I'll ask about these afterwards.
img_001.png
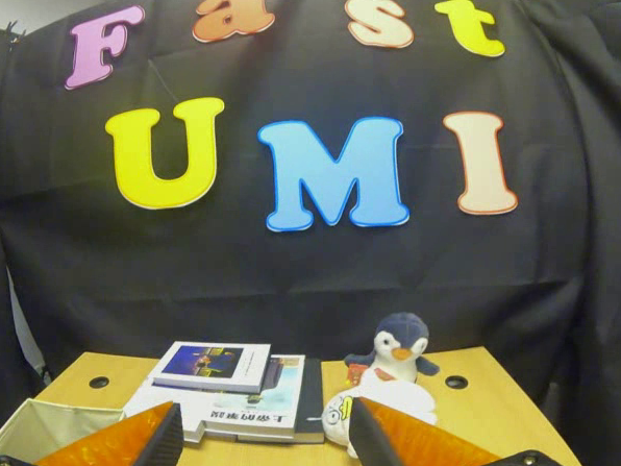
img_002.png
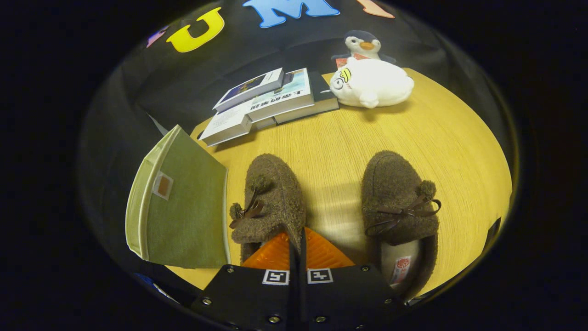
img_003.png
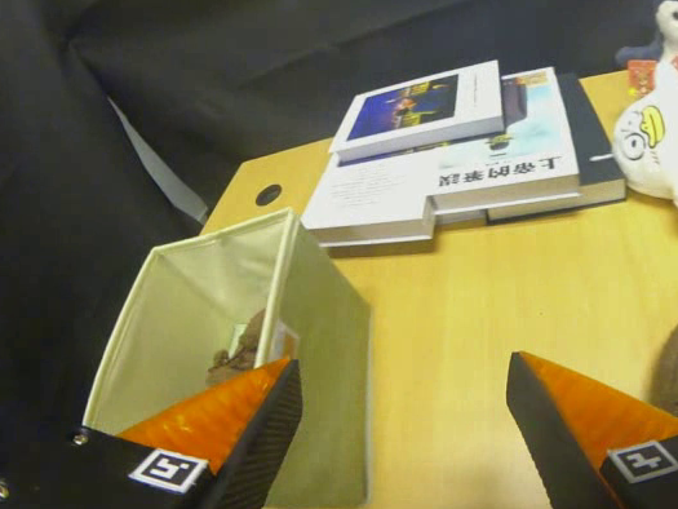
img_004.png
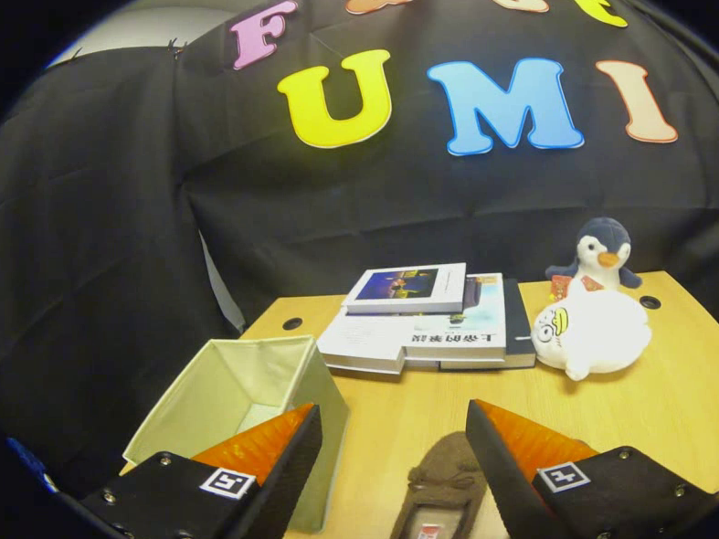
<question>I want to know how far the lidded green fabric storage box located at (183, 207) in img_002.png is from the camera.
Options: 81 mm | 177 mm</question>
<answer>177 mm</answer>
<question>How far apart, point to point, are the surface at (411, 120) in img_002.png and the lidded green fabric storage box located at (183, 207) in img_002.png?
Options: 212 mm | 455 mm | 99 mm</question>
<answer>455 mm</answer>
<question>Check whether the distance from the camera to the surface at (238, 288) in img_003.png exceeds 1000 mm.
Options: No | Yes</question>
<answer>No</answer>
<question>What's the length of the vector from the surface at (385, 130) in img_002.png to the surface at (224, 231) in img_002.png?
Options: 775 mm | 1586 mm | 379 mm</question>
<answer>379 mm</answer>
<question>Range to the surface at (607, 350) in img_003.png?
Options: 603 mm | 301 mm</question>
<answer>301 mm</answer>
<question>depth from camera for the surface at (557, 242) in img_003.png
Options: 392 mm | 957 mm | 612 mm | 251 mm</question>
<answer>392 mm</answer>
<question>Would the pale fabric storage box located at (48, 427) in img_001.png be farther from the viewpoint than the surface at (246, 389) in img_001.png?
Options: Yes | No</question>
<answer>No</answer>
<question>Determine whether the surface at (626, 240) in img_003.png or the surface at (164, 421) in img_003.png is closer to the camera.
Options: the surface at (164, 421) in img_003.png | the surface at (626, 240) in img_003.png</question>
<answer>the surface at (164, 421) in img_003.png</answer>
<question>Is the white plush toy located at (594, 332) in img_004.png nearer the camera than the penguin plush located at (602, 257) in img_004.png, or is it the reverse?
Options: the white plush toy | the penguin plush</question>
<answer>the white plush toy</answer>
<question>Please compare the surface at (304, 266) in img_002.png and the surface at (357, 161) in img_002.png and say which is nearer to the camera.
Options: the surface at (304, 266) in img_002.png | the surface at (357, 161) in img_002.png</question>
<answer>the surface at (304, 266) in img_002.png</answer>
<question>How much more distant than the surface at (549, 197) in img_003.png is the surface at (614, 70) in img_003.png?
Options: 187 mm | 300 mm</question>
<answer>187 mm</answer>
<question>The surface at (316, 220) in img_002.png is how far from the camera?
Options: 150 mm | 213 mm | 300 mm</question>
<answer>213 mm</answer>
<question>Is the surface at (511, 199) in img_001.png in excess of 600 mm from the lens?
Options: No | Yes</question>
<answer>Yes</answer>
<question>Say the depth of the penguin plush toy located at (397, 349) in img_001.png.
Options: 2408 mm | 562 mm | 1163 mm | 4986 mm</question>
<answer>562 mm</answer>
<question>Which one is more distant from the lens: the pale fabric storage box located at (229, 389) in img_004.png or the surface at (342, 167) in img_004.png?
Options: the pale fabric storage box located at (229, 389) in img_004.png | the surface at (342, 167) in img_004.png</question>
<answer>the surface at (342, 167) in img_004.png</answer>
